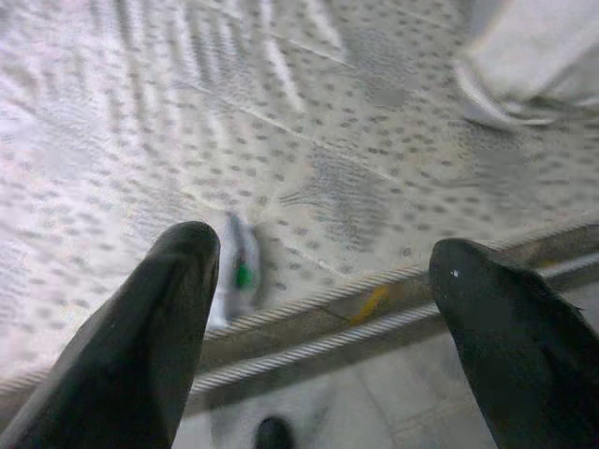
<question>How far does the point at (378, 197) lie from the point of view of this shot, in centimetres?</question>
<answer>33</answer>
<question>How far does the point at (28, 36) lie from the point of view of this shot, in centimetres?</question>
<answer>40</answer>
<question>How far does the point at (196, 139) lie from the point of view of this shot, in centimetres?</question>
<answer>35</answer>
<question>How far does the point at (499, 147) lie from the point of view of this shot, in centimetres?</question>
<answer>35</answer>
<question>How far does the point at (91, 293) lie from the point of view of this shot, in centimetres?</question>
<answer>31</answer>
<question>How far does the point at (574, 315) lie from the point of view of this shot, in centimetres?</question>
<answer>7</answer>
